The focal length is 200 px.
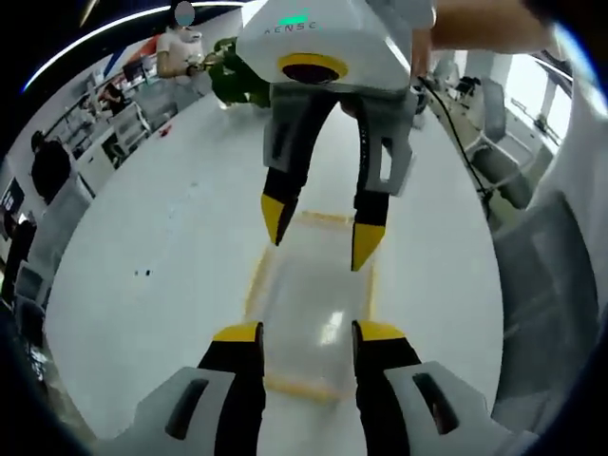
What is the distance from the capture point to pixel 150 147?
567mm

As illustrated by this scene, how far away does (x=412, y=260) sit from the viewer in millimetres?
258

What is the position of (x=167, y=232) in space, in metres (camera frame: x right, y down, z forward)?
(-0.267, 0.006, 0.313)

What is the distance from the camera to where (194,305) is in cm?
23.5

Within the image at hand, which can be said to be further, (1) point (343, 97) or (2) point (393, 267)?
(2) point (393, 267)

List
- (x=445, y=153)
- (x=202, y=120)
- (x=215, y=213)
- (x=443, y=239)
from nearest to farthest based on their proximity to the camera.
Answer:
1. (x=443, y=239)
2. (x=215, y=213)
3. (x=445, y=153)
4. (x=202, y=120)

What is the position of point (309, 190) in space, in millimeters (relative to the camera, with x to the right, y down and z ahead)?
(0, -67, 346)

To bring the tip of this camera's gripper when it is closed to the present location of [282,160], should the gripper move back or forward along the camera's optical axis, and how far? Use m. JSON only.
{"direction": "forward", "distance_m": 0.023}

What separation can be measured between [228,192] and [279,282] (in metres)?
0.209

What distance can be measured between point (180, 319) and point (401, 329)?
29.5 centimetres

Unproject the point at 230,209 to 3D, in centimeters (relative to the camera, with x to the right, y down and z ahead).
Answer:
(-13.7, -3.4, 33.2)

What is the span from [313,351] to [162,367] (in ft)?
0.724

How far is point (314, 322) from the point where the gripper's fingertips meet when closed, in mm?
114

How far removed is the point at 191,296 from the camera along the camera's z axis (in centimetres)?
24.2

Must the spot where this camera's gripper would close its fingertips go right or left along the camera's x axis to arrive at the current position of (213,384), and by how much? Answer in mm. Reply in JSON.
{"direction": "left", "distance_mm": 30}

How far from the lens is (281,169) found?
15.4cm

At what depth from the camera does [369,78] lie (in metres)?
0.064

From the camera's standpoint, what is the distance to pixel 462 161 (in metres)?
0.394

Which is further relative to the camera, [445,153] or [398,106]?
[445,153]

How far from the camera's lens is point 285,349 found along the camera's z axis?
203mm

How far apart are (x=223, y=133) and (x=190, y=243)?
0.383 meters

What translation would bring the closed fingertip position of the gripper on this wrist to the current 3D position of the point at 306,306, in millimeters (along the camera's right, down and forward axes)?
(-1, 43, 109)

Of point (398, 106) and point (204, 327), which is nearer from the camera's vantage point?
point (398, 106)

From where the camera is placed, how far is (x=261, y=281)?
255mm

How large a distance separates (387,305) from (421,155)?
0.363 m

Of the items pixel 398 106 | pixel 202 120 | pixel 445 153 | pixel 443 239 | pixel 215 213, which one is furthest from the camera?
pixel 202 120

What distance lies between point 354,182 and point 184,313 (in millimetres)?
351
